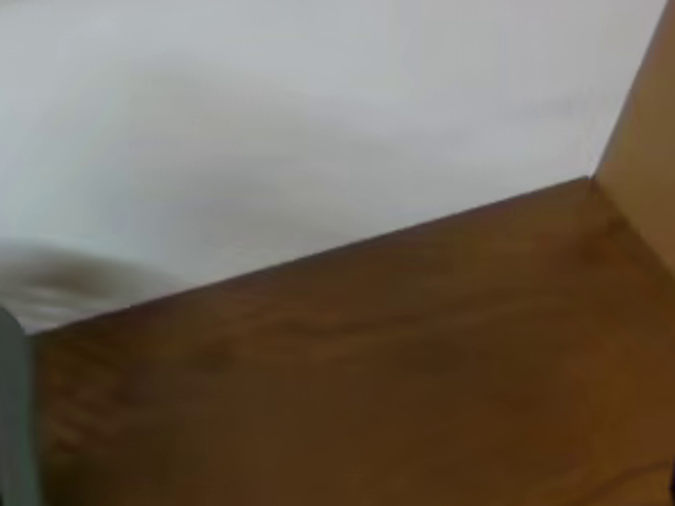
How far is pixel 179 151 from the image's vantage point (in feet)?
1.977

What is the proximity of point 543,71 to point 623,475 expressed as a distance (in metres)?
0.357

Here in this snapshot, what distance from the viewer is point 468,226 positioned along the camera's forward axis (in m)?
0.809

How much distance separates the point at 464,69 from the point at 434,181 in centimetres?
14.2

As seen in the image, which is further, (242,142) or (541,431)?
(541,431)

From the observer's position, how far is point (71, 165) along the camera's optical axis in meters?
0.571

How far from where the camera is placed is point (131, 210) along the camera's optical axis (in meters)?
0.634

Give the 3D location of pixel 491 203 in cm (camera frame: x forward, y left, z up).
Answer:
(82.9, -16.7, 5.5)

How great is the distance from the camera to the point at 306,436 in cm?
65.9

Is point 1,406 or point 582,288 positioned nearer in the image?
point 1,406

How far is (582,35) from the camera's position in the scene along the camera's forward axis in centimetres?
67.4

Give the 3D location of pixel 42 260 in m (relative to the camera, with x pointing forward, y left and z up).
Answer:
(0.641, 0.264, -0.007)

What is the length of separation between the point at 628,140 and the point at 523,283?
18.7 cm

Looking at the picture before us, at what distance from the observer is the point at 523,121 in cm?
74.0

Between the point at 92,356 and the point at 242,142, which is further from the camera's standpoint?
the point at 92,356

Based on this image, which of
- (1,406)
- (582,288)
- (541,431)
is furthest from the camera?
(582,288)

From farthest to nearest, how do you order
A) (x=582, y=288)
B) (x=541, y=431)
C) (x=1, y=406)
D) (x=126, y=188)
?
(x=582, y=288), (x=541, y=431), (x=126, y=188), (x=1, y=406)

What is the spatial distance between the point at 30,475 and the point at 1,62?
28.3cm

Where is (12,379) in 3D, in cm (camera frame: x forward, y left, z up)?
(37.8, 17.0, -6.6)

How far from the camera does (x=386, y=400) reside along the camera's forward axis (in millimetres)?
684

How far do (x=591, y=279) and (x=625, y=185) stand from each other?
0.380 ft

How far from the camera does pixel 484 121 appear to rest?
71.7 cm

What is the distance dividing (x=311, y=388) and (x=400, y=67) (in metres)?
0.298
